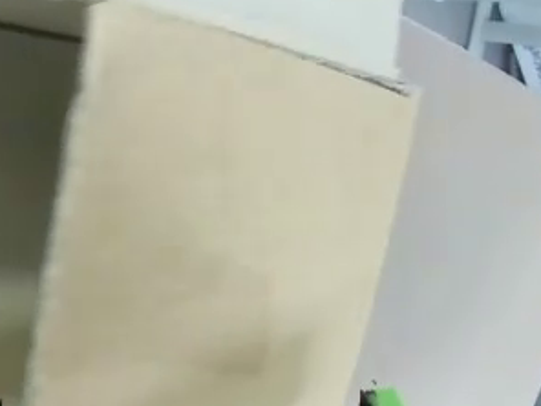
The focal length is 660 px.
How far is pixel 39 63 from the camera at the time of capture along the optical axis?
22.1 cm

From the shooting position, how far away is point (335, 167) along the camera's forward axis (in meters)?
0.160

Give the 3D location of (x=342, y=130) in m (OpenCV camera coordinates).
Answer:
(0.018, -0.017, 0.159)

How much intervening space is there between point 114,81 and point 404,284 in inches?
12.23

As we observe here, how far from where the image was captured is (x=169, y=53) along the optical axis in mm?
106

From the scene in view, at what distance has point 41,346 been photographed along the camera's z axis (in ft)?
0.330

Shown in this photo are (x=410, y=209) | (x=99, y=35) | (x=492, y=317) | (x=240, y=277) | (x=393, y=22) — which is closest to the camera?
(x=99, y=35)

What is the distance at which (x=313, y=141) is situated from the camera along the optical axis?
149 mm

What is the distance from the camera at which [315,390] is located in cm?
18.7

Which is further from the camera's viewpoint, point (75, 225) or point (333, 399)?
point (333, 399)

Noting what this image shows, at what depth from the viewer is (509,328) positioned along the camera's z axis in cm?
48.5

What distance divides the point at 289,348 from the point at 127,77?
9.1 cm

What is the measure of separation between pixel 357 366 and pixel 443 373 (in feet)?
0.317

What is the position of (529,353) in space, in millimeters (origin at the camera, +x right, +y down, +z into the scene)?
(221, 123, 522)

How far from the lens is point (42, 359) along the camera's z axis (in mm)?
101

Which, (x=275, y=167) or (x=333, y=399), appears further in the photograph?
(x=333, y=399)

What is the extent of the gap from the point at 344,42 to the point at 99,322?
107 millimetres

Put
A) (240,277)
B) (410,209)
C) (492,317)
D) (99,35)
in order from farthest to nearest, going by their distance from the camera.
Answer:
1. (492,317)
2. (410,209)
3. (240,277)
4. (99,35)

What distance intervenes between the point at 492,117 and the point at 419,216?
0.086 meters

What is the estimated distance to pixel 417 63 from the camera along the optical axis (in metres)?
0.346

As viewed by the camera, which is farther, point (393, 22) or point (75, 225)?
point (393, 22)

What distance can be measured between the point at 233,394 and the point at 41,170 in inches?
4.87

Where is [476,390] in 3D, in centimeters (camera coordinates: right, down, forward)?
(16.0, 14.0, 47.9)
